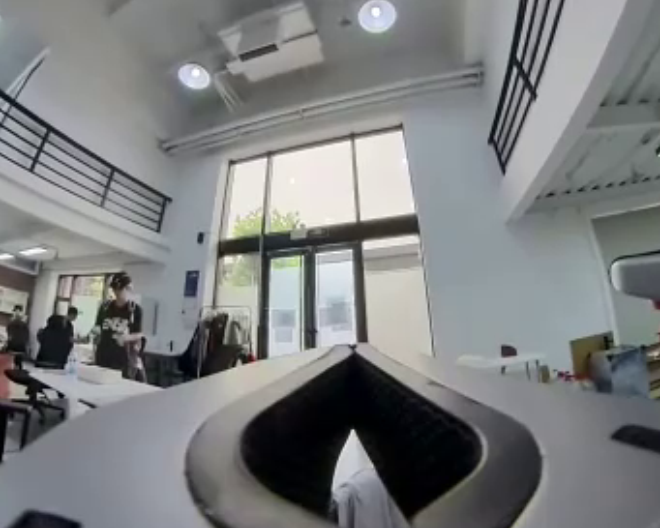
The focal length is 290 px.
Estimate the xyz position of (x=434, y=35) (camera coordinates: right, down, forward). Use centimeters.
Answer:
(188.8, -406.2, 405.0)

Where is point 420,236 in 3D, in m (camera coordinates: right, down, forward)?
(1.321, -0.369, 4.130)

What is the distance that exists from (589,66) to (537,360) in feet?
8.463

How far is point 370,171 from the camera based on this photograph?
4776 millimetres

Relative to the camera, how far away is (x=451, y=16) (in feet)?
11.991

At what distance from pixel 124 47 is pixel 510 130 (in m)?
6.854

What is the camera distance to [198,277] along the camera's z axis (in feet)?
16.543

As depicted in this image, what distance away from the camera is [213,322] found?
14.812 ft

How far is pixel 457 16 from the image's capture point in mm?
3573

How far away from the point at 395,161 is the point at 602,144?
3104mm

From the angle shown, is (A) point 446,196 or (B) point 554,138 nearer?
(B) point 554,138

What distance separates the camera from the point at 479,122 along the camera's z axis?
4043mm

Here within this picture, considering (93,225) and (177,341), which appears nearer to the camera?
(93,225)

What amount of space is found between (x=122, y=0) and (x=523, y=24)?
6302 millimetres

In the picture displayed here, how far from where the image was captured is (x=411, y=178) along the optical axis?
14.079 ft

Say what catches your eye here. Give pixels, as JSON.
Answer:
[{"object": "garment", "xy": [370, 525]}]

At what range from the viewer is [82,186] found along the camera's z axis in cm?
387.0

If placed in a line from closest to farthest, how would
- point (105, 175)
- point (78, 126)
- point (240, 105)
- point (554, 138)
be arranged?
point (554, 138) < point (78, 126) < point (105, 175) < point (240, 105)
